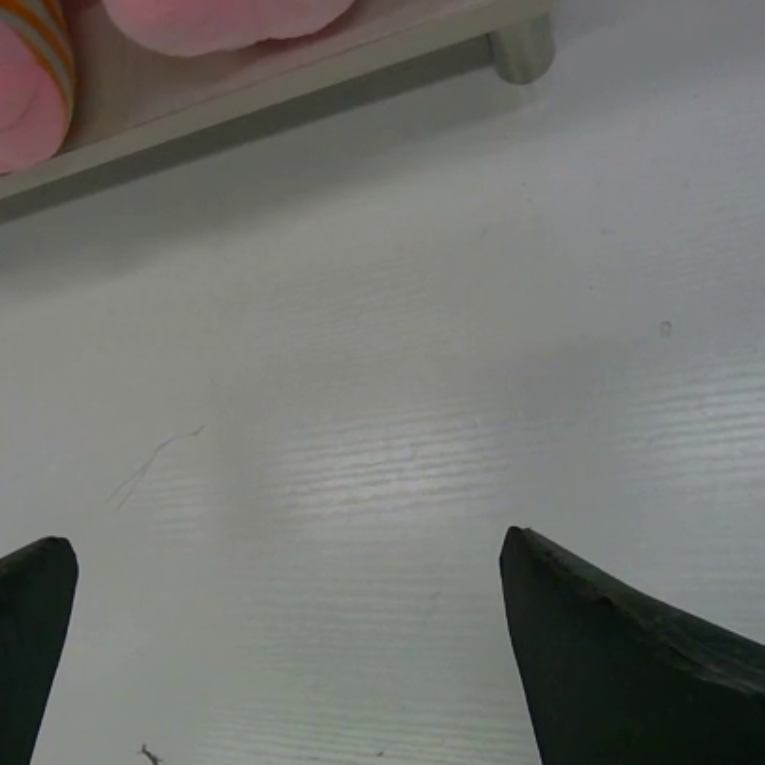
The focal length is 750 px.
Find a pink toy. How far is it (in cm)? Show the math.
Location: (168, 27)
Edges: (119, 28), (324, 28)
Apparent span = 324 - 119 = 205 px
Real span ≈ 7.1 cm
Depth = focal length · real span / apparent span = 750 · 7.1 / 205 = 26.0 cm
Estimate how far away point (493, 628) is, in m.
0.292
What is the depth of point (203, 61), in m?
0.290
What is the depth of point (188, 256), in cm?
36.9
